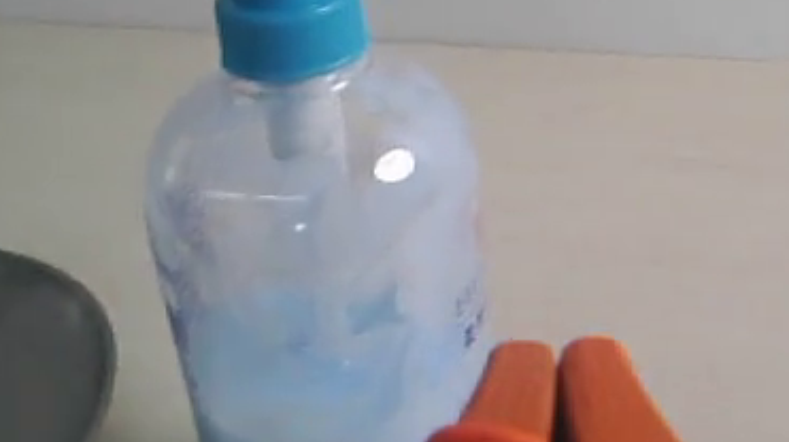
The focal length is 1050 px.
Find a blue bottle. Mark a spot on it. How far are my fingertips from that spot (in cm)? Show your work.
Where the fingertips would meet: at (557, 423), depth ≈ 12.0 cm
Blue bottle: at (324, 298), depth ≈ 25.9 cm
Ahead = object depth − fingertip depth = 25.9 − 12.0 = 13.9 cm
Right of the fingertips ≈ -5.6 cm
Down from the fingertips ≈ 0.8 cm
Total distance = √(ahead² + right² + down²) = √(13.9² + (-5.6)² + 0.8²) = 15.0 cm
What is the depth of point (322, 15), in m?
0.251
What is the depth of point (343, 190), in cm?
25.7
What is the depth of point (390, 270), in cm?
26.2
